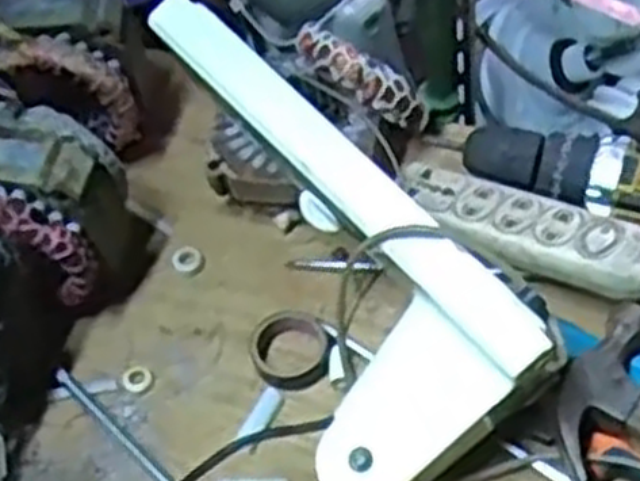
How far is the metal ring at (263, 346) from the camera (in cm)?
64.0
